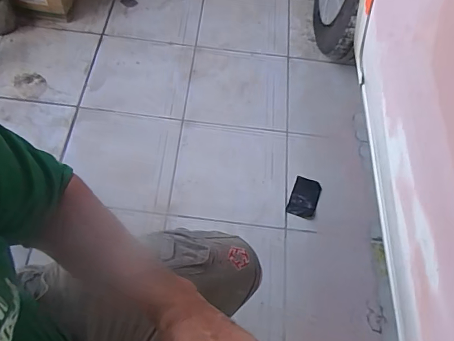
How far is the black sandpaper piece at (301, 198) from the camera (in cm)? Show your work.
Edge pixels: (311, 179), (299, 217)
Actual size ≈ 10.5 cm
Apparent size = √((311 - 299)² + (217 - 179)²) = 40 px
Focal length ≈ 400 px
Distance = focal length · actual size / apparent size = 400 · 10.5 / 40 = 105.0 cm
